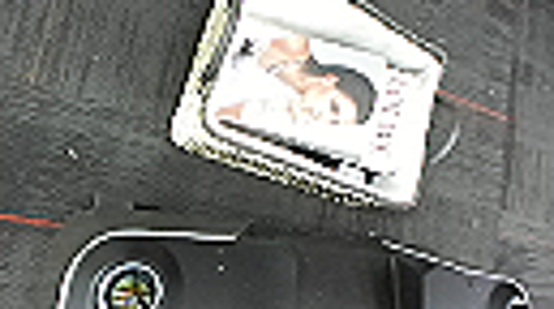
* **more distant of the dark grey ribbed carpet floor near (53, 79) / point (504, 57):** point (504, 57)
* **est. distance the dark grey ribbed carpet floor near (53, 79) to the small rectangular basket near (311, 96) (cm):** 38.7
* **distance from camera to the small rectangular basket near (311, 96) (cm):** 61.0
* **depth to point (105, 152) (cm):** 59.7
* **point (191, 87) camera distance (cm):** 61.3
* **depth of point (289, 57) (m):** 0.623
